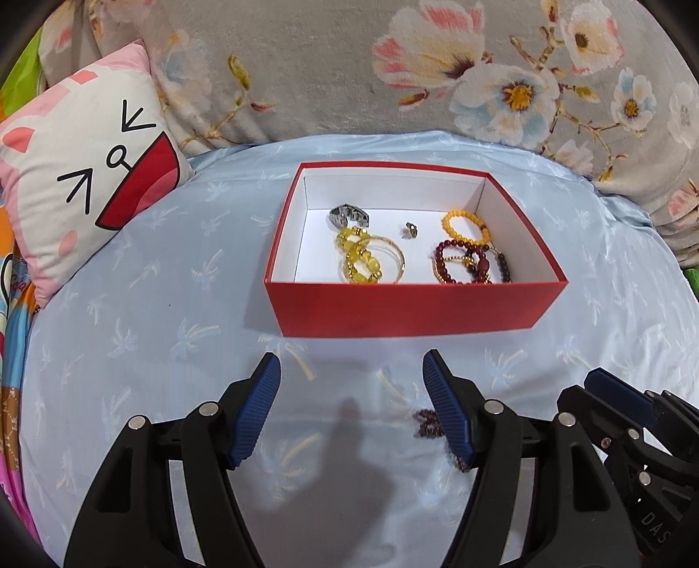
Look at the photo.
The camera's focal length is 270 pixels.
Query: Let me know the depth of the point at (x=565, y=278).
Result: 16.6 centimeters
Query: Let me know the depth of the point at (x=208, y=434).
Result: 6.1 centimeters
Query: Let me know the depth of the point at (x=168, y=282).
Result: 24.4 centimeters
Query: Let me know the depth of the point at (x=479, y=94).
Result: 34.3 centimeters
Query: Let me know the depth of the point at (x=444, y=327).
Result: 19.9 centimeters
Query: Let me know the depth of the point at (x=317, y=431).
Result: 15.9 centimeters
